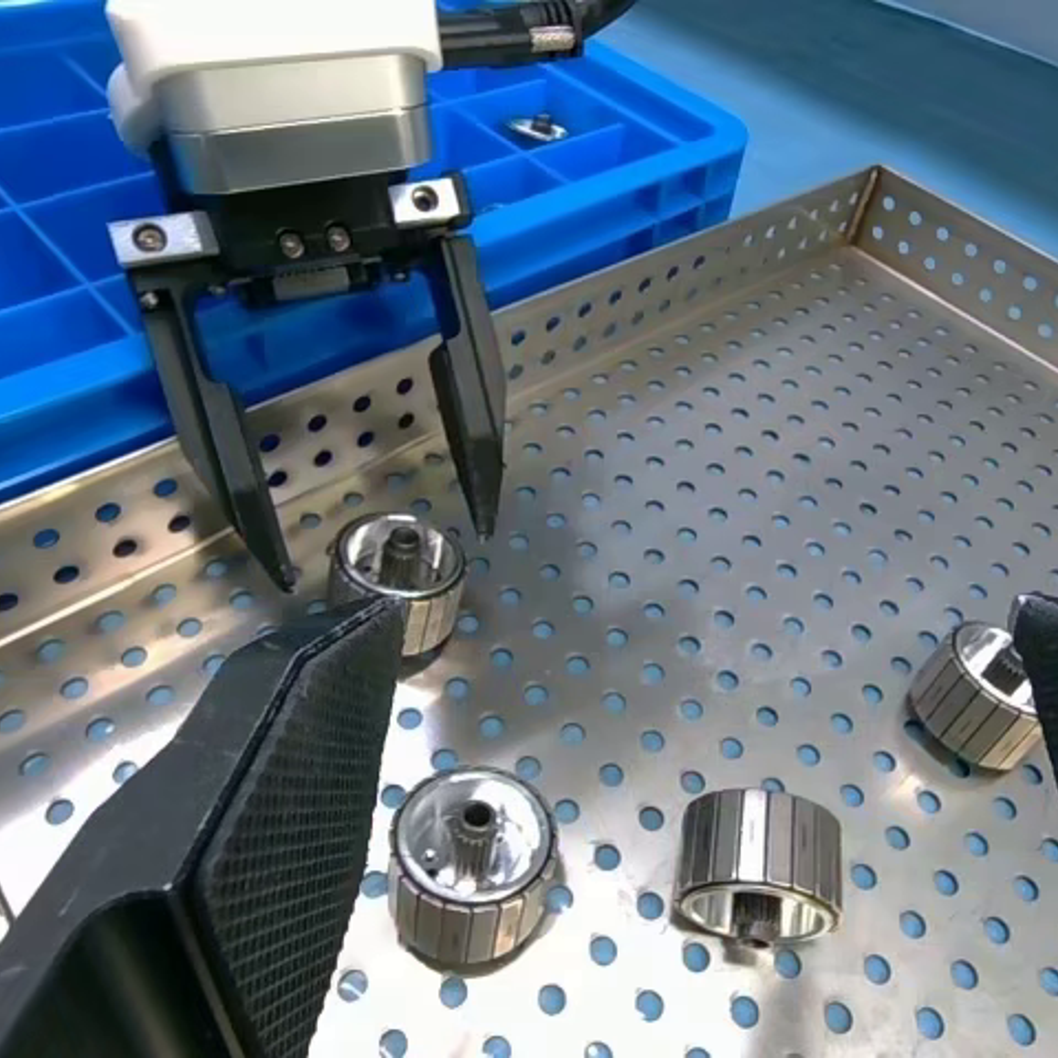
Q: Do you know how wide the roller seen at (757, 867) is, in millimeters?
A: 34 mm
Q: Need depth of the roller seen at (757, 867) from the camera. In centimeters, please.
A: 17.6 cm
